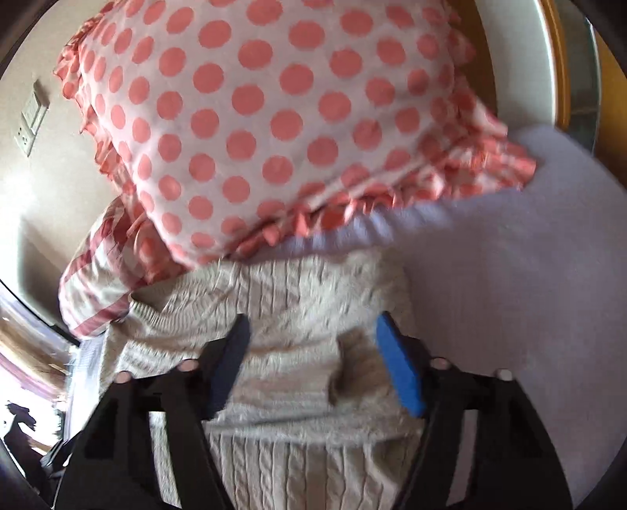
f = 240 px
point 262,356 z-depth = 19.0 centimeters
point 252,399/point 389,338 farther from lens = point 252,399
farther item, point 231,208 vs point 372,76 = point 231,208
line length point 189,96 to point 219,221 = 12.9 centimeters
